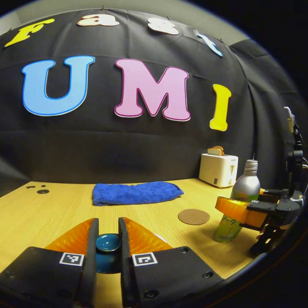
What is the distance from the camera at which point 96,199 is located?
39.6 centimetres

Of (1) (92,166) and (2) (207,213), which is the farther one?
(1) (92,166)

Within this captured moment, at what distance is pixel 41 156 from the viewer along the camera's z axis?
44.4cm

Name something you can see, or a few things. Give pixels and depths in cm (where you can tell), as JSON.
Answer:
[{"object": "bottle", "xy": [243, 188]}, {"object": "wooden table", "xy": [14, 218], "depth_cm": 17.0}, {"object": "round brown coaster", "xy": [194, 217], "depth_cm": 35.4}, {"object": "white toaster", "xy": [218, 170], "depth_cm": 62.6}, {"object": "dark blue teacup lid", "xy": [108, 242], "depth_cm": 8.4}, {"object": "folded blue towel", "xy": [136, 193], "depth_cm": 48.2}]

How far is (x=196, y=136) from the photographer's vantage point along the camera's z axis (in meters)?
0.719

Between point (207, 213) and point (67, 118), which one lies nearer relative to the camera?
point (207, 213)

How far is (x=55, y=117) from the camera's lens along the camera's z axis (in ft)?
1.393

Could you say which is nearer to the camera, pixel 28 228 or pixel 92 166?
pixel 28 228

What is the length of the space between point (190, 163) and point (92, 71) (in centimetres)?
71.3

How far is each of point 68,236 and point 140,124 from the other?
56.1 cm

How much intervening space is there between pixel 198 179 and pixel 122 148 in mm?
506

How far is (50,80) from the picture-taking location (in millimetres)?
365

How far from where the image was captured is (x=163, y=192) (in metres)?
0.524

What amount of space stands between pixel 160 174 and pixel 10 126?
0.783 metres

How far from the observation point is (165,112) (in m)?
0.613

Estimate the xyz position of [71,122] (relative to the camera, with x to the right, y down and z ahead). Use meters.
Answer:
(-0.325, -0.153, 0.463)

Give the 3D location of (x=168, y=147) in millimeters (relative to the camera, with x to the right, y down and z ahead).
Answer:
(72, -34, 672)

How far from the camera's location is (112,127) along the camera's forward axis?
0.542m
